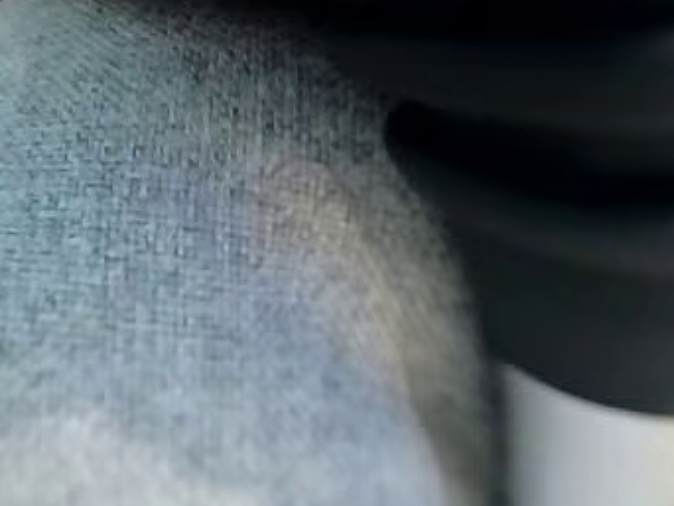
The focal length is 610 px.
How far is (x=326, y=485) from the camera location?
0.227 feet

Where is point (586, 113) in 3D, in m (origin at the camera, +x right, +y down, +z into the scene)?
(0.021, -0.012, 0.056)

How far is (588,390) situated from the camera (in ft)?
0.235

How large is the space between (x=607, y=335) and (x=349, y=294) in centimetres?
2.7

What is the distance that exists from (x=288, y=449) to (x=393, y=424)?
0.013m

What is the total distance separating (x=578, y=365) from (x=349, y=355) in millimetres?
24

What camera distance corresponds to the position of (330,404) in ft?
0.237

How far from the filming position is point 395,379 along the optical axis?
7.6 centimetres

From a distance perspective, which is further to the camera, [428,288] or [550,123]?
[428,288]

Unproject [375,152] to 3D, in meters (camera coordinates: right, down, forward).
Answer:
(0.005, -0.013, 0.080)

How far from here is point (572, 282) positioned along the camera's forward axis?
0.065m

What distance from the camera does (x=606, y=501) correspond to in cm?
7.4

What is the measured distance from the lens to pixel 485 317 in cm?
7.5

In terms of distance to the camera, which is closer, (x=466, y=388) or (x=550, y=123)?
(x=550, y=123)

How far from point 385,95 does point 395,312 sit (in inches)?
1.09

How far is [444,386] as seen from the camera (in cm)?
7.9
